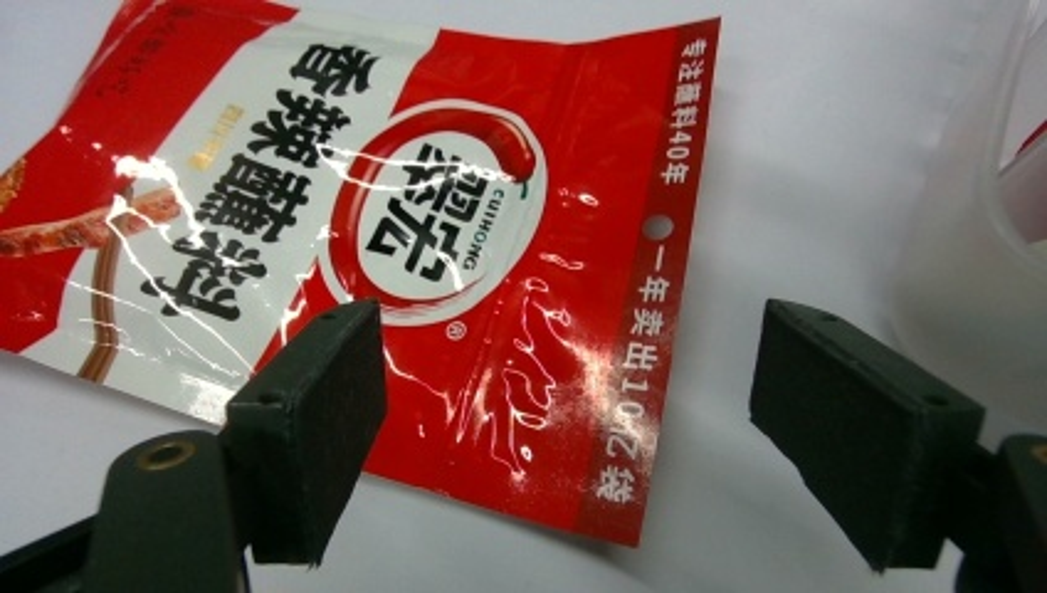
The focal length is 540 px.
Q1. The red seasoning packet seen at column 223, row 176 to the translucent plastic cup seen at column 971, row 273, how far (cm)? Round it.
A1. 19 cm

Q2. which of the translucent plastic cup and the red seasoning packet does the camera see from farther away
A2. the red seasoning packet

